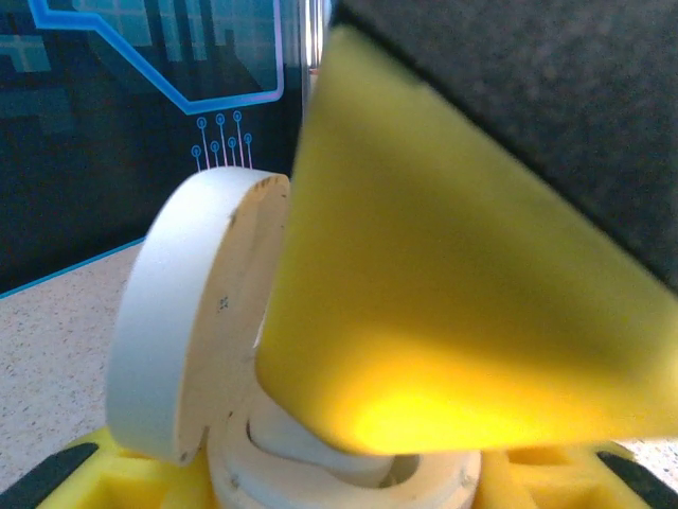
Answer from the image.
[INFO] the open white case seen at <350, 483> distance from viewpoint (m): 0.052
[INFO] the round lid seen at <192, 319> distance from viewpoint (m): 0.043
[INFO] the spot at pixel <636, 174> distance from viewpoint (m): 0.024
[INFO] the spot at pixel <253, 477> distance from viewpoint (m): 0.051
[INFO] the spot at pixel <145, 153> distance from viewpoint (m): 0.555
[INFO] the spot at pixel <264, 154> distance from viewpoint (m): 0.744
